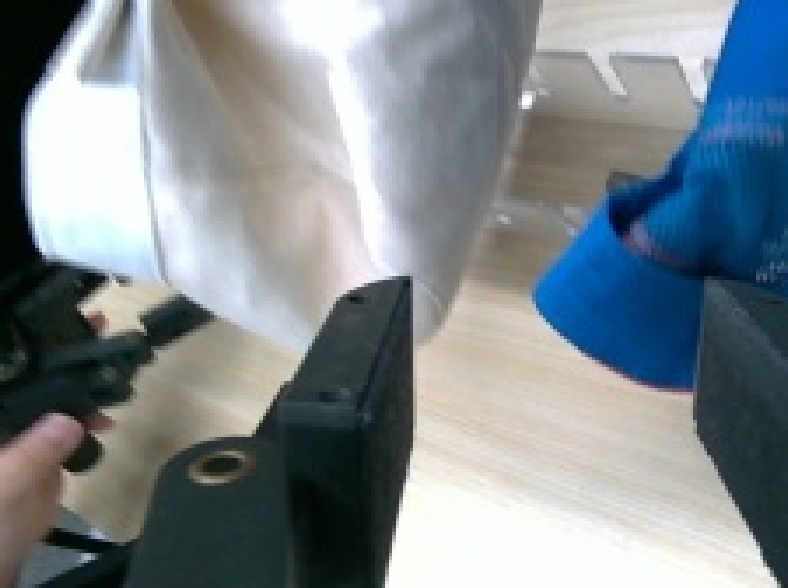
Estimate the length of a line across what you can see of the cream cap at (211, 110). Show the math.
Actual size ≈ 13.3 cm
Opposite edges: (29, 110), (516, 110)
Size in pixels = 516 - 29 = 487 px
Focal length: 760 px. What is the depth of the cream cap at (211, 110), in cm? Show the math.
Distance = focal length · actual size / size in pixels = 760 · 13.3 / 487 = 20.8 cm
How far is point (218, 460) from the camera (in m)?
0.071
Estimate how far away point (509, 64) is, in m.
0.234
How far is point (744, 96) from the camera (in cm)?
16.6
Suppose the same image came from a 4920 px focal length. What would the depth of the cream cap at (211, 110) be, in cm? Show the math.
Distance = focal length · actual size / size in pixels = 4920 · 13.3 / 487 = 134.4 cm
